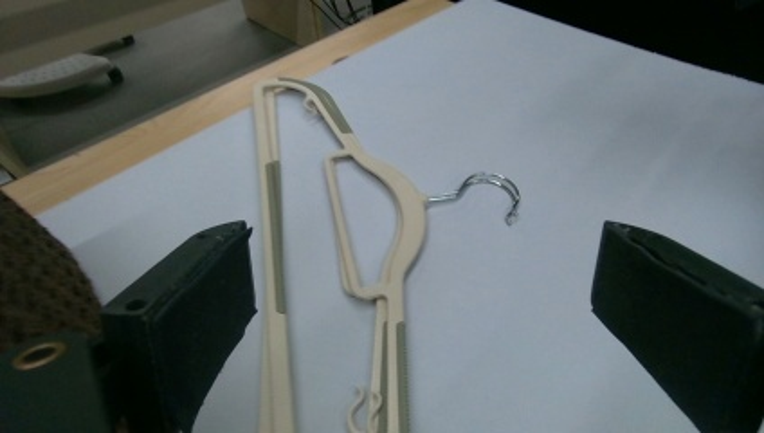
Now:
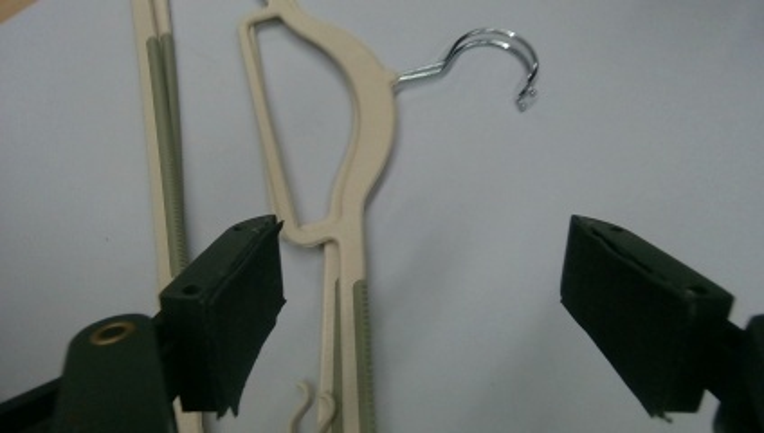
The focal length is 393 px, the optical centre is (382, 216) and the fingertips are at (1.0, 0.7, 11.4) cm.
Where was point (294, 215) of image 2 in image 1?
[358, 280]
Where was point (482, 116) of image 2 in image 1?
[483, 227]
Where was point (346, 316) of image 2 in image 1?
[391, 344]
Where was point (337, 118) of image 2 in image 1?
[387, 221]
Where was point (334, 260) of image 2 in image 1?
[383, 310]
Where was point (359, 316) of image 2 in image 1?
[399, 344]
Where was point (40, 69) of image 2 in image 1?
[192, 178]
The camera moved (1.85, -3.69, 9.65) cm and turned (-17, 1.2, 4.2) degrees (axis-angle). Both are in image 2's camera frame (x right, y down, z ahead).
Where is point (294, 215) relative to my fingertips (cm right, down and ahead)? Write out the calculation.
In image 1: (358, 280)
Lens distortion: small
Corrected for the turn = (358, 280) rotated by (17, -1.2, -4.2) degrees = (350, 165)
Shift in x = 350 - 294 = 56 px
Pixels from centre = 350 - 382 = -32 px
Depth = (focal length * move right - pixels from centre * move ahead) / shift = (393 * 1.85 - (-32) * 9.65) / 56 = (727.05 - (-308.8)) / 56 = 1035.85 / 56 = 18.5 cm
Right of the camera = (x - centre x) * depth / focal length = (294 - 382) * 18.5 / 393 = -4.1 cm
Down from the camera = (y - centre y) * depth / focal length = (215 - 216) * 18.5 / 393 = 0.0 cm
From the fingertips = (right, down, depth) - fingertips = (-4.1, 0.0, 18.5) - (1.0, 0.7, 11.4) = (-5.1, -0.7, 7.1) cm
Would the fingertips close on that exact spot? no
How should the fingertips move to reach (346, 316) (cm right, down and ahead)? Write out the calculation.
In image 1: (391, 344)
Lens distortion: small
Corrected for the turn = (391, 344) rotated by (17, -1.2, -4.2) degrees = (387, 223)
Shift in y = 223 - 316 = -93 px
Pixels from centre = 223 - 216 = 7 px
Depth = (focal length * move down - pixels from centre * move ahead) / shift = (393 * (-3.69) - 7 * 9.65) / (-93) = (-1450.17 - 67.55) / (-93) = -1517.72 / (-93) = 16.3 cm
Right of the camera = (x - centre x) * depth / focal length = (346 - 382) * 16.3 / 393 = -1.5 cm
Down from the camera = (y - centre y) * depth / focal length = (316 - 216) * 16.3 / 393 = 4.1 cm
From the fingertips = (right, down, depth) - fingertips = (-1.5, 4.1, 16.3) - (1.0, 0.7, 11.4) = (-2.5, 3.4, 4.9) cm
Would the fingertips close on that exact spot? no
